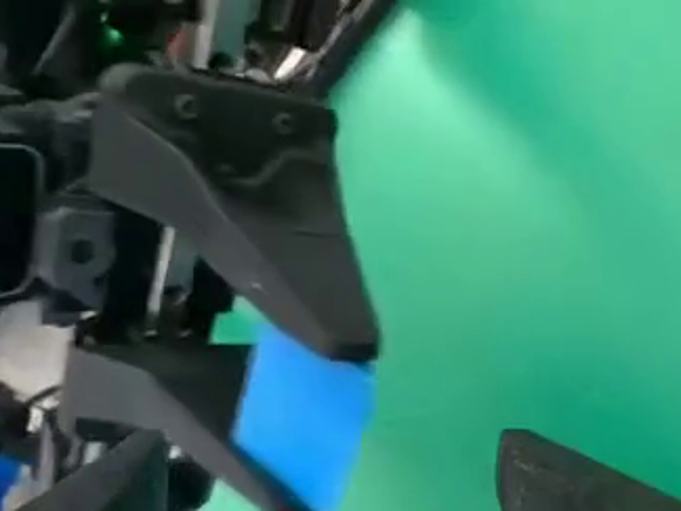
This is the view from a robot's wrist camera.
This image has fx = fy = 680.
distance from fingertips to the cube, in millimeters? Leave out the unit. 15
